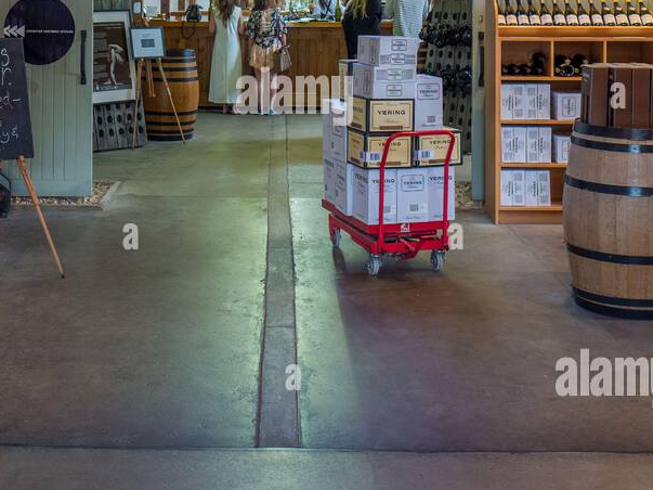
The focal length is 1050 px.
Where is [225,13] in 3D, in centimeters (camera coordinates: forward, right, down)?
(1336, -130, -299)

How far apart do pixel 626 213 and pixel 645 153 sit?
0.95 ft

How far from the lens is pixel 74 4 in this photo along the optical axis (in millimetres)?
7985

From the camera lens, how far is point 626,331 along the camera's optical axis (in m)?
4.98

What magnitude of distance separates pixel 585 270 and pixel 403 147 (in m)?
1.29

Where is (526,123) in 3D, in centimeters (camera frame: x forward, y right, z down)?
(765, 146, -89)

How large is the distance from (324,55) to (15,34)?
6.78 metres

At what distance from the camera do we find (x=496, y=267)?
20.7ft

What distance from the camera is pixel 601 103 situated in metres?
5.06

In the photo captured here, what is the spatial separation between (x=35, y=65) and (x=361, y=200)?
11.0ft

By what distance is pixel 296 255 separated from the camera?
6.54m

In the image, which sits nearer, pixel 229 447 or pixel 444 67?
pixel 229 447

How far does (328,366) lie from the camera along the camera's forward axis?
14.8 ft

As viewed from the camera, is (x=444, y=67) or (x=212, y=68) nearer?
(x=444, y=67)

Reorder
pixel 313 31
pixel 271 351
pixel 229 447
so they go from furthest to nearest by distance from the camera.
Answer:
pixel 313 31, pixel 271 351, pixel 229 447

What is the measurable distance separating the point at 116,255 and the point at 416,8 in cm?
526

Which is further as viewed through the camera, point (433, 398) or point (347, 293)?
point (347, 293)

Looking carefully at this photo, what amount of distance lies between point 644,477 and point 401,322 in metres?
1.85

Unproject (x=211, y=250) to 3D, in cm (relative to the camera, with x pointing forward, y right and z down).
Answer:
(665, -73, 3)

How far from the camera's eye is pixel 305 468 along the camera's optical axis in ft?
11.4

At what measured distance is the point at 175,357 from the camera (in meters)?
4.65

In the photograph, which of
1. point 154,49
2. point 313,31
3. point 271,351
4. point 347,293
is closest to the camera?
point 271,351

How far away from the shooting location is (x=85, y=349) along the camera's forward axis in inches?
186
